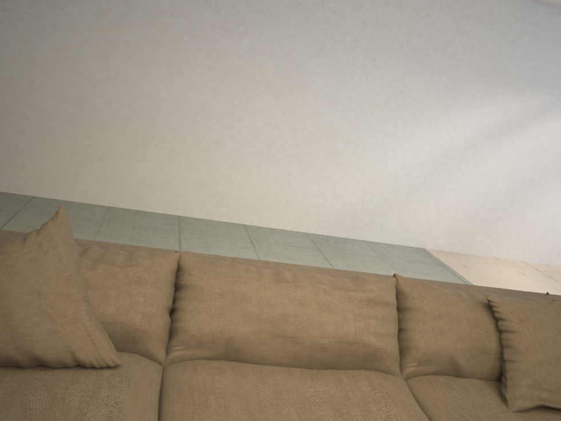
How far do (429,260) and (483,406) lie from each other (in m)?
3.06

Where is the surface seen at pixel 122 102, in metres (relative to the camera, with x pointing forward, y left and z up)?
(4.06, 1.29, 0.88)

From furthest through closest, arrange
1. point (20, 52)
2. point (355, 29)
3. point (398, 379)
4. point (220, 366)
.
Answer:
point (355, 29) → point (20, 52) → point (398, 379) → point (220, 366)

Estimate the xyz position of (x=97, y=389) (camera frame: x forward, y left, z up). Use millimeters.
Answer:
(1356, 475, -463)

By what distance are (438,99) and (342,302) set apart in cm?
345

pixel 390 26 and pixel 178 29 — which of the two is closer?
pixel 178 29

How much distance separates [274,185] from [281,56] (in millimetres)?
1130

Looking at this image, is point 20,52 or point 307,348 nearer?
point 307,348

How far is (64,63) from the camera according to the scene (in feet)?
12.8

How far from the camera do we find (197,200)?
14.5ft

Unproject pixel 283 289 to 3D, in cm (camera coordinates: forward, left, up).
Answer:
(166, -1, -26)

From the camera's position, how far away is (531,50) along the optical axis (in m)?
4.66

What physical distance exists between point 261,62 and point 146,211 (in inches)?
63.4

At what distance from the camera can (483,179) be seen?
4.93 meters

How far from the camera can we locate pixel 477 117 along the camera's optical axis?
474 cm

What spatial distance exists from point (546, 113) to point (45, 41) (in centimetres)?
458

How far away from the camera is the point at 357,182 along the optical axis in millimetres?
4672

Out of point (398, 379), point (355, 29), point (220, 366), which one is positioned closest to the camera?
point (220, 366)

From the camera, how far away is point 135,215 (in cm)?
419

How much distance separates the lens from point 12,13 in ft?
12.2

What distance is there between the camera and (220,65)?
4.13 meters

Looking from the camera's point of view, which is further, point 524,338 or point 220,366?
point 524,338

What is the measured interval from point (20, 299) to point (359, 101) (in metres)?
3.61
